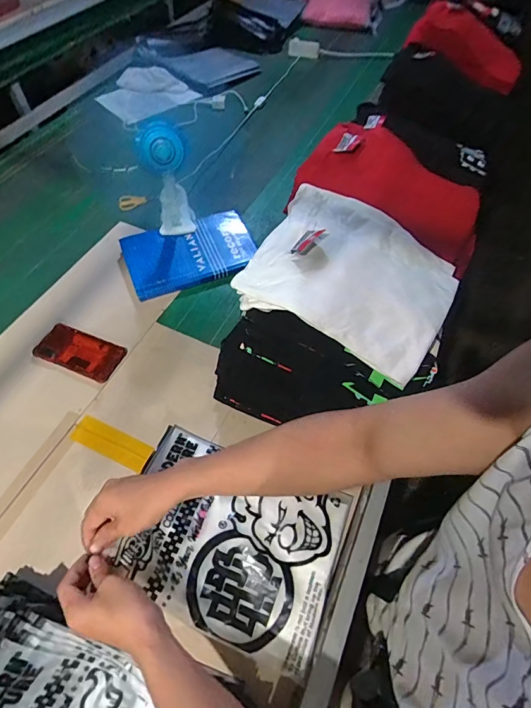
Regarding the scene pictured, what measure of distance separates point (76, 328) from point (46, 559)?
42.0 centimetres

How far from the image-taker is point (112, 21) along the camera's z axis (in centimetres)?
197.5

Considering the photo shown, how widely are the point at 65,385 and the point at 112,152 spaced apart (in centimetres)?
88.1

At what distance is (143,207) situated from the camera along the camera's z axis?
103.9 cm

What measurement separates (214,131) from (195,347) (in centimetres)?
89.0

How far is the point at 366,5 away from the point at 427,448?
1.86m

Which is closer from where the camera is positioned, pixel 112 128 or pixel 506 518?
pixel 506 518

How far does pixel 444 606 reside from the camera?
0.42 meters

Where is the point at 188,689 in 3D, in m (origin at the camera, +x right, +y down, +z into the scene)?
(-0.073, 0.317, 0.378)

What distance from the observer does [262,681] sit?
512 mm

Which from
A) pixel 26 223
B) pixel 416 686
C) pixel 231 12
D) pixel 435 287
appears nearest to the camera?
pixel 416 686

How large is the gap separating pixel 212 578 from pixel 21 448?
1.353 ft

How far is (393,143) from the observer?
677 millimetres

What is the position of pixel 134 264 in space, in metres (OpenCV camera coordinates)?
(-0.284, -0.194, 0.868)

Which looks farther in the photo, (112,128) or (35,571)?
(112,128)

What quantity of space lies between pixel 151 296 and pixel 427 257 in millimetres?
537

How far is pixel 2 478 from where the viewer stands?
0.67m

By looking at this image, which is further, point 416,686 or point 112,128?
point 112,128

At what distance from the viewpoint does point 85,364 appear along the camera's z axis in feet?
2.44

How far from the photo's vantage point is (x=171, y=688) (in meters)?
0.38

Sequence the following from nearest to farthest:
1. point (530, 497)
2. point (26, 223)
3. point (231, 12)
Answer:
1. point (530, 497)
2. point (26, 223)
3. point (231, 12)

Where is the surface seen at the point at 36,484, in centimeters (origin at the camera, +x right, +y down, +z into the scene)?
(-37.6, 21.4, 65.6)

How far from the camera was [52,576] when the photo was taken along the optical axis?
56.7 cm
